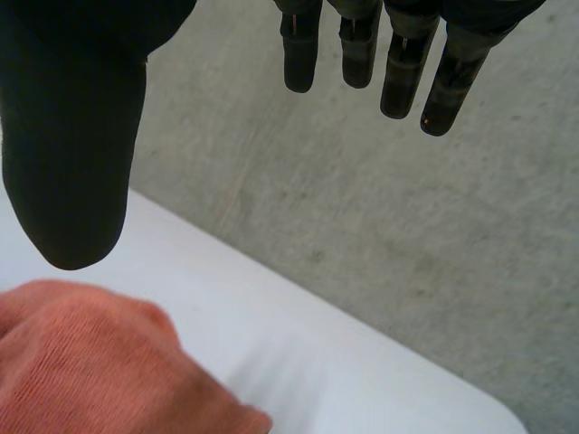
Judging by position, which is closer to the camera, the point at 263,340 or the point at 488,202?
the point at 263,340

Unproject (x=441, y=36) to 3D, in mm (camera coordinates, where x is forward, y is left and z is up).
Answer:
(590, -258, 297)

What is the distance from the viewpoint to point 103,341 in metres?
0.200

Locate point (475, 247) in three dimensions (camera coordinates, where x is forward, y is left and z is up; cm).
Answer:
(61.9, -33.0, -5.8)

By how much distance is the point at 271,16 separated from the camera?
0.673 metres

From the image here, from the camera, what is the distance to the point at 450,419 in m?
0.507

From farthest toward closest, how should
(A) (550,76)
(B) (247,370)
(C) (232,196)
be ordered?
(C) (232,196)
(A) (550,76)
(B) (247,370)

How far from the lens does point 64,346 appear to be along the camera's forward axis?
0.188 meters

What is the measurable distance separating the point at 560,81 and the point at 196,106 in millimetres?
645

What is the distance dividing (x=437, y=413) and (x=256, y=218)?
1.490 feet

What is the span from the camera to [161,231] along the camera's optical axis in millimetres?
676

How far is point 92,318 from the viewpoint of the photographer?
7.98 inches

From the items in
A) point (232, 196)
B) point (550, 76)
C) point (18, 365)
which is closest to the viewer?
point (18, 365)

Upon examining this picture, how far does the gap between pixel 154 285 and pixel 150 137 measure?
0.403 metres

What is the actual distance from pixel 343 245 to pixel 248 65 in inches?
15.68

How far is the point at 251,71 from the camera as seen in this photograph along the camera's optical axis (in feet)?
2.290

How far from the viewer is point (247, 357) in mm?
450

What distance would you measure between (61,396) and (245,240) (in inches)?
22.48

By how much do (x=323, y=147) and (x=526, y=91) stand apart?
1.125 feet

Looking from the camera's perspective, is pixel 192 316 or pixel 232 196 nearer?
pixel 192 316

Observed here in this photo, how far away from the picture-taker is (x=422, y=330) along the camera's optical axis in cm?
66.4

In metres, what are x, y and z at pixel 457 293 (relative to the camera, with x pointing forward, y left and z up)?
(0.638, -0.307, -0.143)
